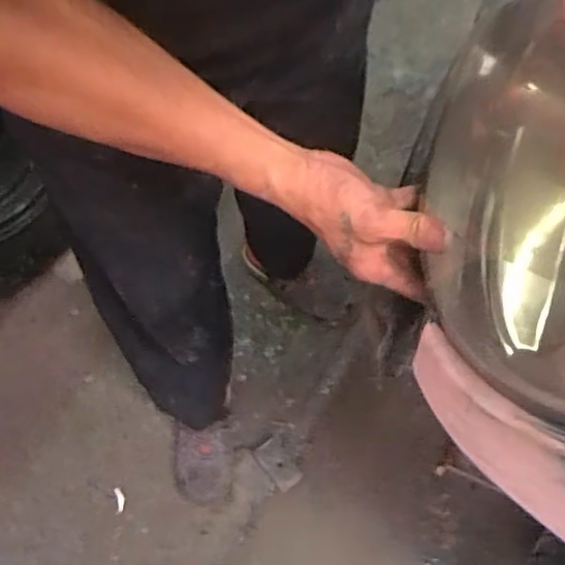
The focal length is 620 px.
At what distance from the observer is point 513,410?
0.40 m

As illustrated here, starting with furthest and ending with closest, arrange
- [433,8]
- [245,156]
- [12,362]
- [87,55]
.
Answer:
[433,8] > [12,362] > [245,156] > [87,55]

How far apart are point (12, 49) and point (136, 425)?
903 millimetres

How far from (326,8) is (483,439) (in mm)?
456

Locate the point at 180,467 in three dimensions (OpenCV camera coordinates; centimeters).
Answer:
(-18.0, 32.7, 106.9)

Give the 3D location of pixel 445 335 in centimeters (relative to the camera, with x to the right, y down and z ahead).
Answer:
(12.0, 3.9, 44.6)

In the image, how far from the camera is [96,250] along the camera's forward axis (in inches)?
26.46

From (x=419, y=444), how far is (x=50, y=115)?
0.93 m

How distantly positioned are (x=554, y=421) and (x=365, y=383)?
0.80 meters

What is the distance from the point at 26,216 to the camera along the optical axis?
1.17 meters

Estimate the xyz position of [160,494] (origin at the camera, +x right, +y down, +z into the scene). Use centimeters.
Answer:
(-21.9, 38.2, 108.9)

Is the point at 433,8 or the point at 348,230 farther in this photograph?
the point at 433,8

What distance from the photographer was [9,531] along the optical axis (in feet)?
3.63

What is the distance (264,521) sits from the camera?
1.07 meters

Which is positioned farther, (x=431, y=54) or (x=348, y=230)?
(x=431, y=54)

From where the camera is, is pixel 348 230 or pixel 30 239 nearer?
pixel 348 230

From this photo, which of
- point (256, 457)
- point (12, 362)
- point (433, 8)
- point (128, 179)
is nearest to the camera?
point (128, 179)

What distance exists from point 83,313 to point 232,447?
1.400 ft

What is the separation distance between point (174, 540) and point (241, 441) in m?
0.21

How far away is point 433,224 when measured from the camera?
42.0 centimetres

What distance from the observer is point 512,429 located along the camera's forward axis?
1.329 ft

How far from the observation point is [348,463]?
1.12 metres

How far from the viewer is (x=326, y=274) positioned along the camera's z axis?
1.22 meters
